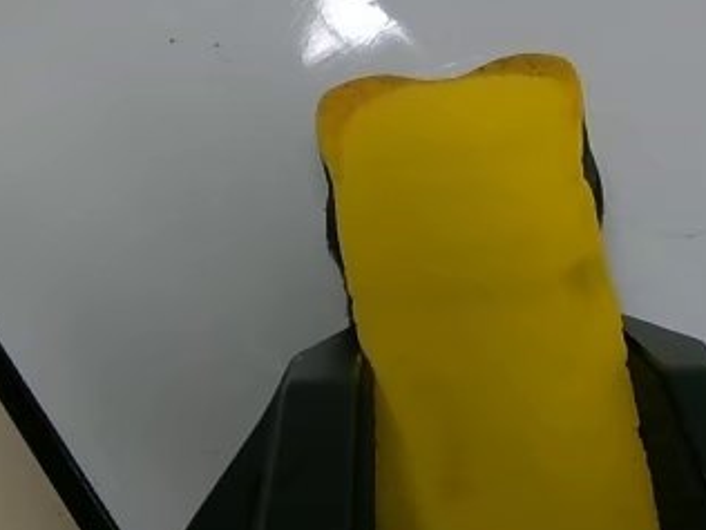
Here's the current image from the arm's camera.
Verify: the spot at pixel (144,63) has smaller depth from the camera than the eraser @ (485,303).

no

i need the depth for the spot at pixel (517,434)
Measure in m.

Somewhere near 0.080m.

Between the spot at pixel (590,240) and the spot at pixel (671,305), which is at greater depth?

Looks like the spot at pixel (671,305).

